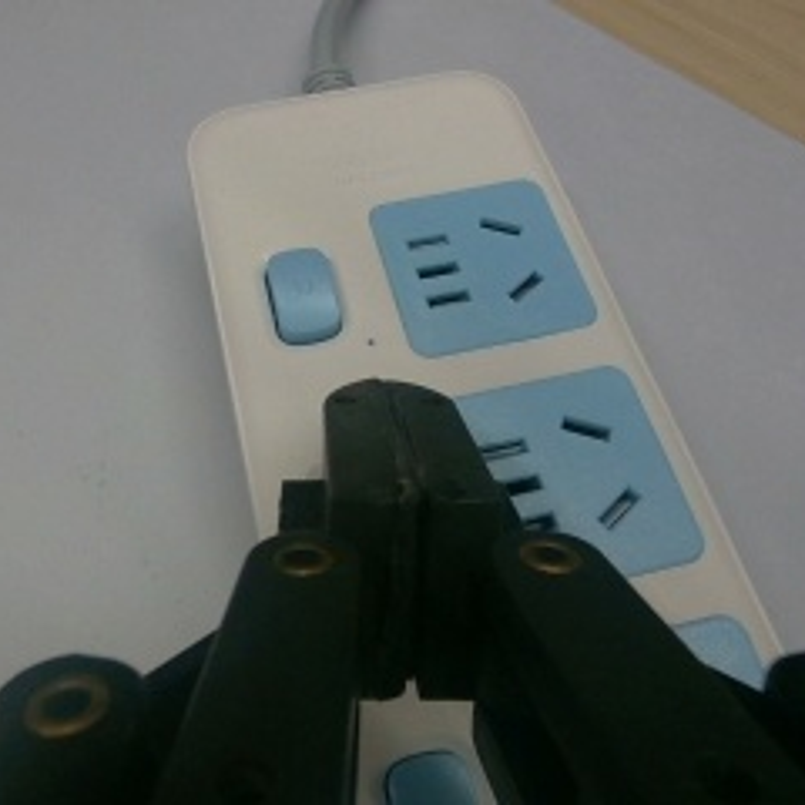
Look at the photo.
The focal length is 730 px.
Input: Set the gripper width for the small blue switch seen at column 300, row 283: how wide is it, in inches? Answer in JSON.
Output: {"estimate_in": 0.5}
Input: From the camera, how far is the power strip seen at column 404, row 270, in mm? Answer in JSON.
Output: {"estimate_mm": 131}
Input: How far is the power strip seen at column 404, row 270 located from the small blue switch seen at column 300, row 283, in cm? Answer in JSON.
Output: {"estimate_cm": 1.9}
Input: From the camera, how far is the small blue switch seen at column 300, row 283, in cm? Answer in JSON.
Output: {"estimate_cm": 12.8}
